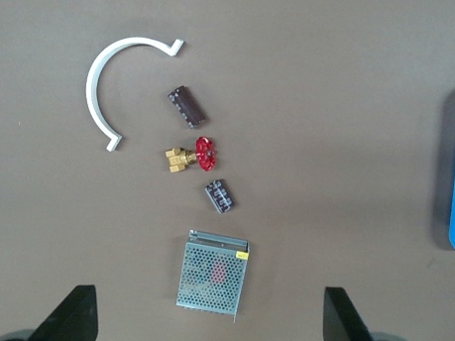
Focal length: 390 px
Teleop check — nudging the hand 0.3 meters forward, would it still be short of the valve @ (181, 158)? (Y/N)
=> Y
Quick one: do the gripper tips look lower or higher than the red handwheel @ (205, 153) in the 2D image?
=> lower
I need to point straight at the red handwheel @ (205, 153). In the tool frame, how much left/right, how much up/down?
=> 3.2 centimeters to the left, 4.1 centimeters up
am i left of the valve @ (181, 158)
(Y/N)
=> N
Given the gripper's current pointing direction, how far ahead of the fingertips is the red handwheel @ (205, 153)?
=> 40.7 centimeters
